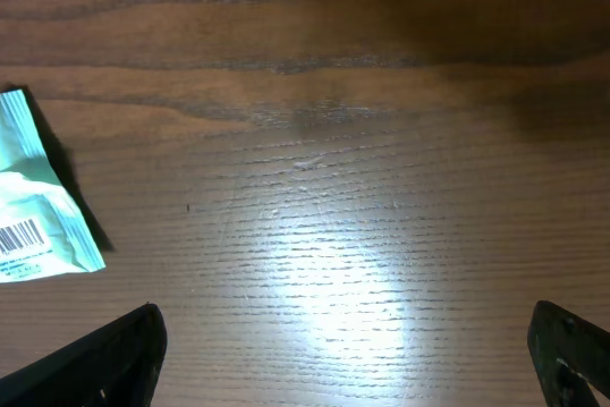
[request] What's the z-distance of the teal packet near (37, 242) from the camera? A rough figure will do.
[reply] around 168 mm
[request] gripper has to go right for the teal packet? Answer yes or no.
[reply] no
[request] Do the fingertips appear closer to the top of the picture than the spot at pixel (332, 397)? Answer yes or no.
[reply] yes
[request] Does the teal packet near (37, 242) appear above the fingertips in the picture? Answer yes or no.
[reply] yes
